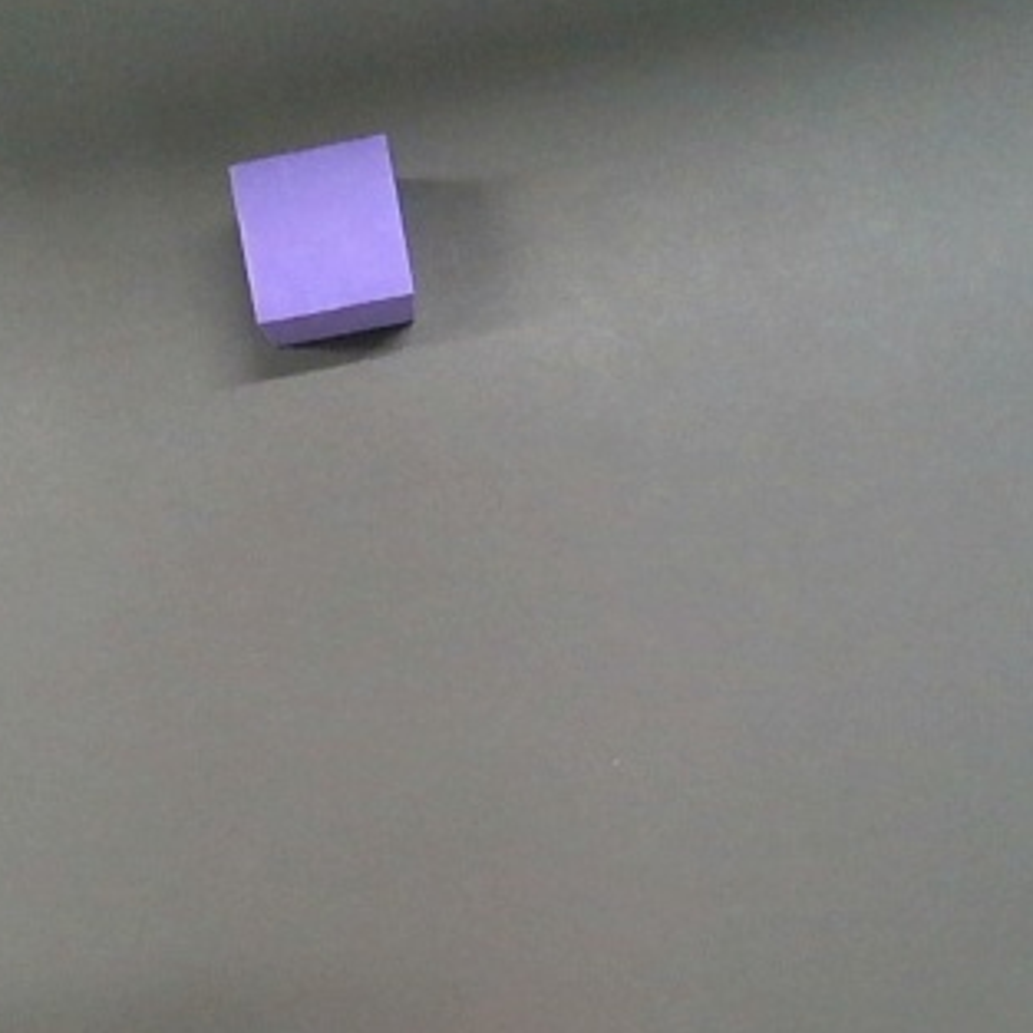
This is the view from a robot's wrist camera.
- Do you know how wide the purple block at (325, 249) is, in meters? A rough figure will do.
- Looks like 0.06 meters.
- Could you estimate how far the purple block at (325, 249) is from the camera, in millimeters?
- Looks like 492 millimeters.
